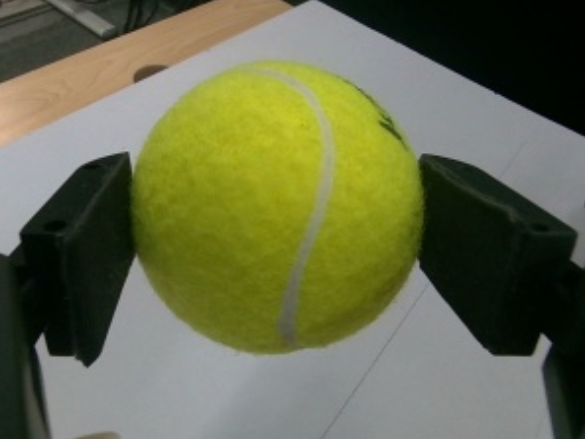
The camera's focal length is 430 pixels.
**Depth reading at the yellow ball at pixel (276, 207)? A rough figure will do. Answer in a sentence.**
It's about 66 mm away.

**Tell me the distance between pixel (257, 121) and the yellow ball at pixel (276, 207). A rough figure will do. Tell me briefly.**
15 mm or so.

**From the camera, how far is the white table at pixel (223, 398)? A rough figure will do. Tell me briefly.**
Roughly 228 mm from the viewpoint.

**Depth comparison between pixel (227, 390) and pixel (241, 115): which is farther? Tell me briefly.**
Probably pixel (227, 390).

